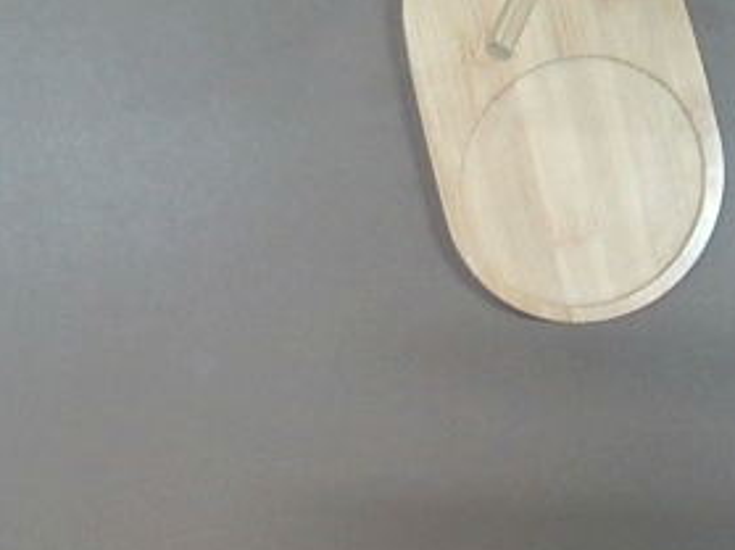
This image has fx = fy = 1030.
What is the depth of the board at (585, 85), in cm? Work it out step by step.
Real span ≈ 13.6 cm
Edges: (421, 123), (699, 60)
Span in pixels = √((699 − 421)² + (123 − 60)²) = 285 px
Distance = focal length × real span / span in pixels = 1030 × 13.6 / 285 = 49.2 cm
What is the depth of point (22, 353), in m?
0.535
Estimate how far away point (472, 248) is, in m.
0.509
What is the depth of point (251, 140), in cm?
51.2
